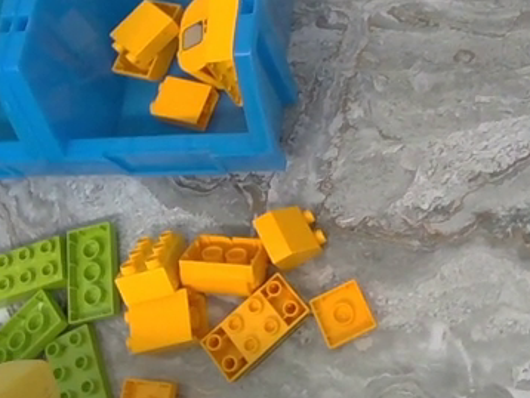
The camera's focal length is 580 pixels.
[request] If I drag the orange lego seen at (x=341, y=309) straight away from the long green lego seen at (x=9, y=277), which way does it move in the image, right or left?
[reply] Right.
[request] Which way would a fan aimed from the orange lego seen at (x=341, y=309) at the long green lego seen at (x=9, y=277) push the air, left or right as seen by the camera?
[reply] Left.
